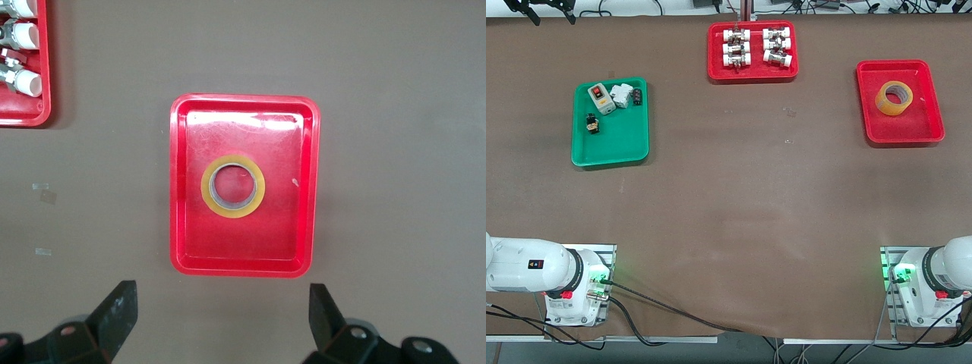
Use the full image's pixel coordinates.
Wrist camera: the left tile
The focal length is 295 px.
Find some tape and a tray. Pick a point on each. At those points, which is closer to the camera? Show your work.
Tape: pixel (233, 212), depth: about 51.9 cm
Tray: pixel (281, 228), depth: about 57.4 cm
Depths: 51.9 < 57.4
Closer: tape
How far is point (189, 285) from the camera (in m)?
0.59
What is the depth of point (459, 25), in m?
0.53
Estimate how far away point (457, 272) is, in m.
0.58
